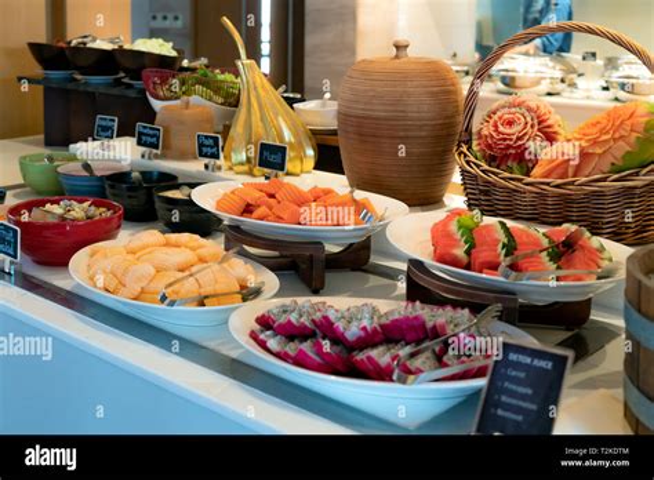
distance camera the wooden serving stand @ (486, 297)
Report lengths in cm. -> 213
Where along the depth axis is the white serving platter @ (364, 391), counting from the camera (cm)? -> 193
Need the closer of the small black bowl @ (137, 193) and the chalkboard price tag @ (523, 391) to the camera. -> chalkboard price tag
So how far away from us is the spot at (422, 406) in this picture (cm)? -> 192
Is distance camera to the clay jug smaller than 100 cm? -> No.
